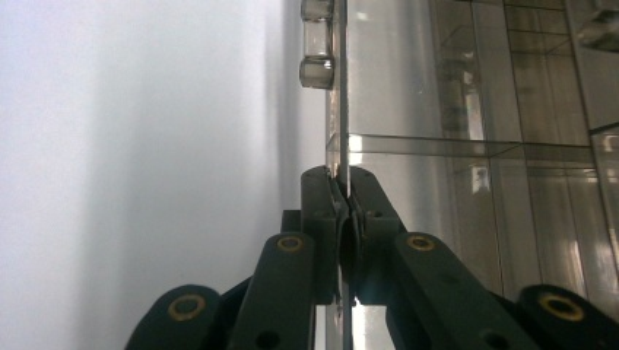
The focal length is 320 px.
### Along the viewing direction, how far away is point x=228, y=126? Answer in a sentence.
Point x=228, y=126 lies at roughly 15.6 centimetres from the camera.

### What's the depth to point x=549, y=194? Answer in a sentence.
Seen from the camera, point x=549, y=194 lies at a depth of 16.5 centimetres.

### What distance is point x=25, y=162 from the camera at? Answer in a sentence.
The distance from the camera to point x=25, y=162 is 14.2 centimetres.

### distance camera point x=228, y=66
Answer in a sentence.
Looking through the camera, point x=228, y=66 is about 16.1 centimetres away.

